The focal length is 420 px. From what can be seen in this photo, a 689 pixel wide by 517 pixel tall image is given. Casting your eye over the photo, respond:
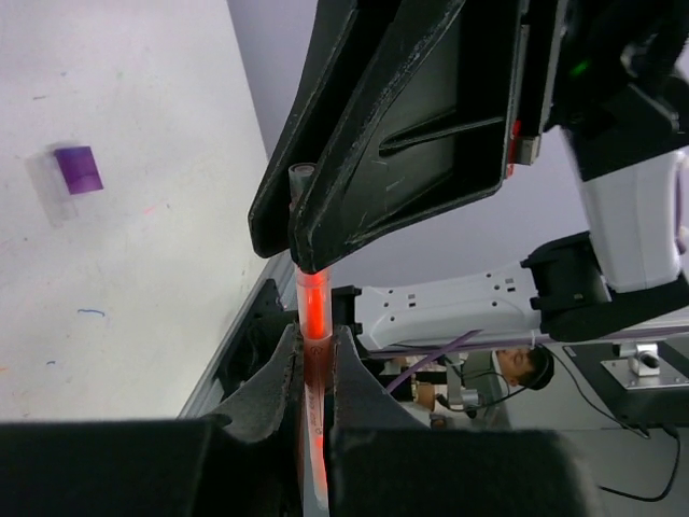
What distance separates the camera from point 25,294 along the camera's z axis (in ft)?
0.81

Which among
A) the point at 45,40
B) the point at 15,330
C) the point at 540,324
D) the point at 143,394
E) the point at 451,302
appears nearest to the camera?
the point at 15,330

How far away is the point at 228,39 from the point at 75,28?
304 millimetres

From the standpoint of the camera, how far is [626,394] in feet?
2.14

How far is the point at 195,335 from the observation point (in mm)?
423

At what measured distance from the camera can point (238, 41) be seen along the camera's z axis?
2.106ft

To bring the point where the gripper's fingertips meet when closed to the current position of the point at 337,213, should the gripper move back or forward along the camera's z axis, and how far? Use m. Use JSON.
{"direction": "back", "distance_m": 0.039}

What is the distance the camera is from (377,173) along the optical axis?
0.12 m

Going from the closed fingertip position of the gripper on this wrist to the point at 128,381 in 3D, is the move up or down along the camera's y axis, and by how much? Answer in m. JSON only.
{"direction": "down", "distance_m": 0.069}

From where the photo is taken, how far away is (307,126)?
0.11 m

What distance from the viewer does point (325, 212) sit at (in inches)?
4.14

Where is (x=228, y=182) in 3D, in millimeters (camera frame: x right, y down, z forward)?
(-156, -101, 535)

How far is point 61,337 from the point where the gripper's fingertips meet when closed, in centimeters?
21.8

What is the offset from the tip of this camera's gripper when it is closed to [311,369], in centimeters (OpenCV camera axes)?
(-0.4, 0.9, -1.7)

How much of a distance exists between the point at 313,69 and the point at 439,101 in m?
0.04

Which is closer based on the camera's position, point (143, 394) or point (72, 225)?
point (72, 225)

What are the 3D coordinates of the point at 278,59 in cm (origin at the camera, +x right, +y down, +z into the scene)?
(-11.4, -31.6, 65.2)

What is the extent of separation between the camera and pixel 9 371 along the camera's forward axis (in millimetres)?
234

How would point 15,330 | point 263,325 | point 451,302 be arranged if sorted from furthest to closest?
point 263,325 → point 451,302 → point 15,330

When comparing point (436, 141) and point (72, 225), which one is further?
point (72, 225)

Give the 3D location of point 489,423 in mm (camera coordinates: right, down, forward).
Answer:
(294, 345, 889)

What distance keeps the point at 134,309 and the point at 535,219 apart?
0.65 m

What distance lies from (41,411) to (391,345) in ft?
1.13

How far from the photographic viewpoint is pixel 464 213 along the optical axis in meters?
0.75

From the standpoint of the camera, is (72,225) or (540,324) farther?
(540,324)

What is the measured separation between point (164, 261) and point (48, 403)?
156 mm

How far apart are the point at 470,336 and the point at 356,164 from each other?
39.6 centimetres
